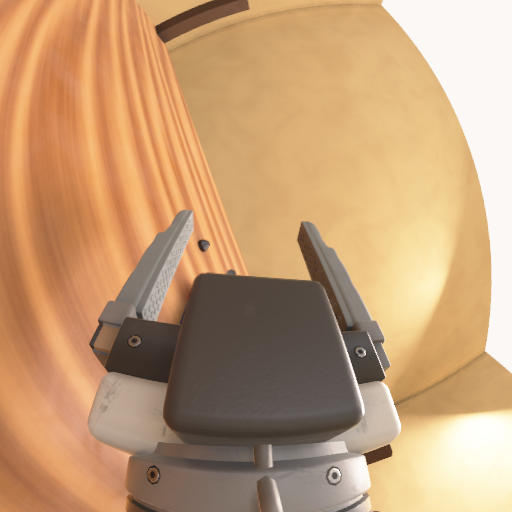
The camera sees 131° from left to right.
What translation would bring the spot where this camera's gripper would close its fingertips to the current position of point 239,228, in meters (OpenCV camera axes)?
(-0.113, -0.177, 1.450)

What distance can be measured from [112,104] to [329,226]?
60.44 inches

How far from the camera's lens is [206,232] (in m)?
0.353

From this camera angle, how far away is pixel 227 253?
16.86 inches

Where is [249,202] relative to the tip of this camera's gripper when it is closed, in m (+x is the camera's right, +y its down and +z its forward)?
(-0.040, -0.360, 1.409)

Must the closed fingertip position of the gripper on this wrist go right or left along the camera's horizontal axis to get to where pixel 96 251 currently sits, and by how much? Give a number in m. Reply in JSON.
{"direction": "left", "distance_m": 0.100}

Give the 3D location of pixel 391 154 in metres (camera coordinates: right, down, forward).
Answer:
(1.043, -0.782, 1.384)

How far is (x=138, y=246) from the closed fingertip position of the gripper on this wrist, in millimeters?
95

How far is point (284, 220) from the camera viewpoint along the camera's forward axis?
1572 mm

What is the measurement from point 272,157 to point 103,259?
5.116 ft

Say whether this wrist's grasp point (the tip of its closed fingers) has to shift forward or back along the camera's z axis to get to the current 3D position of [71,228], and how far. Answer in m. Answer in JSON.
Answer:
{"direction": "back", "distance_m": 0.061}

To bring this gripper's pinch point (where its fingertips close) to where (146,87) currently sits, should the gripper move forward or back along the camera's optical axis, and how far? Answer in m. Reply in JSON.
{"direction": "forward", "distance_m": 0.097}

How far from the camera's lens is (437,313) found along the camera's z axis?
1548 mm

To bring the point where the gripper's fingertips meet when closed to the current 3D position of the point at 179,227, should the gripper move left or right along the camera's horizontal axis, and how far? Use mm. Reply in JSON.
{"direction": "left", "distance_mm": 41}

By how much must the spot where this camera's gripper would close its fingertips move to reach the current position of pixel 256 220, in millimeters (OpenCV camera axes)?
(11, -231, 1426)

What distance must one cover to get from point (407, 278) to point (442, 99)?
1743 mm

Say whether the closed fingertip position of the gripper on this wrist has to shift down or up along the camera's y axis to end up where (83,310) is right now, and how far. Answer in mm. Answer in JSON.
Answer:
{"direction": "down", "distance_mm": 55}

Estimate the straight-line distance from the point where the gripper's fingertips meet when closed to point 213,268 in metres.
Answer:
0.178

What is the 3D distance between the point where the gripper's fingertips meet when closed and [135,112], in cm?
22.5

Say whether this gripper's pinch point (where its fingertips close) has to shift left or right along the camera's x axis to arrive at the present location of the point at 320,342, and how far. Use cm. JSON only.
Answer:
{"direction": "right", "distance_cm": 1.9}
